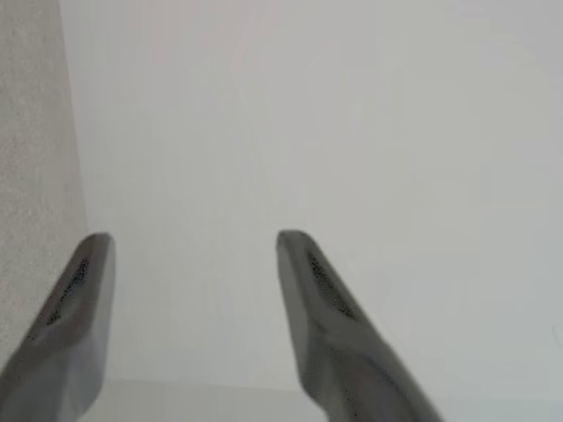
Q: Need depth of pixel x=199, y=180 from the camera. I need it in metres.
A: 0.635 m
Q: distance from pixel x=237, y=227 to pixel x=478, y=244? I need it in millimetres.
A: 288 mm
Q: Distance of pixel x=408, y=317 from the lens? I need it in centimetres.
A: 75.0 cm
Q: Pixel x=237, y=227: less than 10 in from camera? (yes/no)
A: No
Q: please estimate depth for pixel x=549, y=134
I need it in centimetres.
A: 62.1 cm
